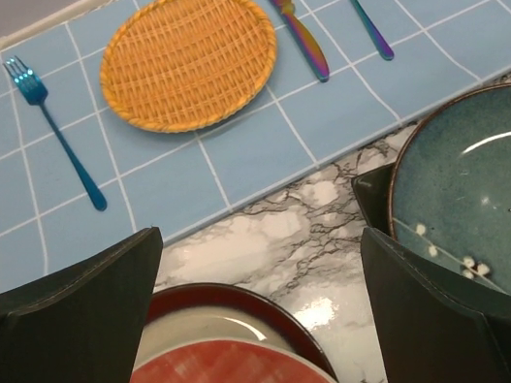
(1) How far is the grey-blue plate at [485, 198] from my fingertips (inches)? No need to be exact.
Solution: 8 inches.
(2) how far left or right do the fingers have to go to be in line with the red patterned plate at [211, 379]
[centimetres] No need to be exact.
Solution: Left 4 centimetres.
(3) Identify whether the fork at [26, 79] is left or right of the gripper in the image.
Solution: Left.
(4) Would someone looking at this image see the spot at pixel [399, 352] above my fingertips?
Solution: No.
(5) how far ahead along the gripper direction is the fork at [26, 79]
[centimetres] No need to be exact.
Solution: 26 centimetres.
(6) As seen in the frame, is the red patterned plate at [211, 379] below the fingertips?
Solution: Yes.
